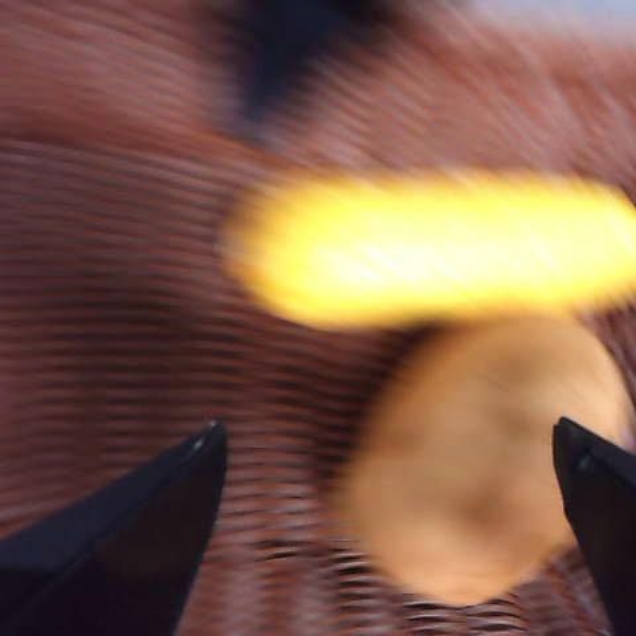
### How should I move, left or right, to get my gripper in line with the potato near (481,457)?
right

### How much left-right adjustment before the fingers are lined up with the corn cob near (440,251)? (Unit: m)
0.014 meters to the right

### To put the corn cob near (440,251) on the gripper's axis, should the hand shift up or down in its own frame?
up

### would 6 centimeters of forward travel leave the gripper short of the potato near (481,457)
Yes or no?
no

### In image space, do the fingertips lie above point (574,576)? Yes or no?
yes

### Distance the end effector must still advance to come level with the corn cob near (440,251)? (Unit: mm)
50 millimeters

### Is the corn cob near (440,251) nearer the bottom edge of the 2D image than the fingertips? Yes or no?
no

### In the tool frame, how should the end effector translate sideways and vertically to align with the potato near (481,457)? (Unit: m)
0.025 meters to the right / 0.024 meters down

